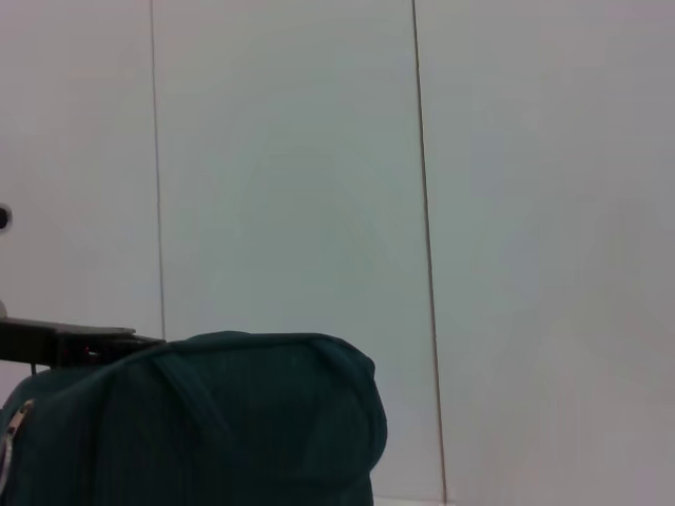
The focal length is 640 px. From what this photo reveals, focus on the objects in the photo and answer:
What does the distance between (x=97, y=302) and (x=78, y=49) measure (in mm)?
379

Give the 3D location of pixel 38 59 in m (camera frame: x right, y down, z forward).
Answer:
(-0.476, -0.305, 1.003)

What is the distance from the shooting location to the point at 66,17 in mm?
974

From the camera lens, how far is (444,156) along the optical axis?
27.19 inches

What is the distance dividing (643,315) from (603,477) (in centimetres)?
15.7

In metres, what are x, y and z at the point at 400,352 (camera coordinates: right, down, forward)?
(0.062, 0.108, 0.709)

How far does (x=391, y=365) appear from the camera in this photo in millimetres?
714

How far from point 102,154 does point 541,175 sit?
2.050 feet

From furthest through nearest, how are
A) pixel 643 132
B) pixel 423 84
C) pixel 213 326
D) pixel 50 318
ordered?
pixel 50 318, pixel 213 326, pixel 423 84, pixel 643 132

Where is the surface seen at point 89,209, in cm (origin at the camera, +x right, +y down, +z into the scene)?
(-37.5, -6.8, 94.4)

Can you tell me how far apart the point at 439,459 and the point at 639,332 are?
243 millimetres

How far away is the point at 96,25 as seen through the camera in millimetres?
945

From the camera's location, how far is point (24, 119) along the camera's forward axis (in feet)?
3.329

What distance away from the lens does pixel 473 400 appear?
0.669 meters

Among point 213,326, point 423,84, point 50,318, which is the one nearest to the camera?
point 423,84

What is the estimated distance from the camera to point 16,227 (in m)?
1.019

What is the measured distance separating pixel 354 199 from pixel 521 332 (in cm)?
23.9

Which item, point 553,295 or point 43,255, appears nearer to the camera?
point 553,295

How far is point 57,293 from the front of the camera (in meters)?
0.971

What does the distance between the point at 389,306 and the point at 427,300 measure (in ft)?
0.149

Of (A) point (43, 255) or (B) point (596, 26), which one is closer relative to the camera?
(B) point (596, 26)

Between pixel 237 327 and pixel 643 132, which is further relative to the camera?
pixel 237 327

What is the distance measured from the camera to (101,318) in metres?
0.925
